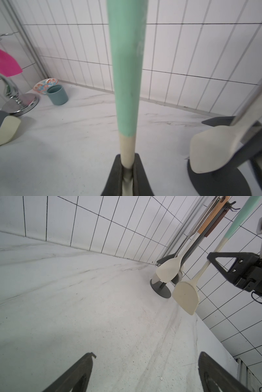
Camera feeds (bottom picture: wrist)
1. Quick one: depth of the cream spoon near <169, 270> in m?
Close to 0.489 m.
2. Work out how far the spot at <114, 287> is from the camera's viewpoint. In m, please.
It's roughly 0.417 m from the lens.
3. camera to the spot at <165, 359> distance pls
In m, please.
It's roughly 0.313 m from the lens.
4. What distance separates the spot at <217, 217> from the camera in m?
I'd say 0.377 m.
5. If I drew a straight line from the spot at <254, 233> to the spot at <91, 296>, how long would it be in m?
0.743 m or so.
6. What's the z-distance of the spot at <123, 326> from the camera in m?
The depth is 0.322 m.
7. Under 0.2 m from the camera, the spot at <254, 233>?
no
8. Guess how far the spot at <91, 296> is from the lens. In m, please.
That's 0.341 m.
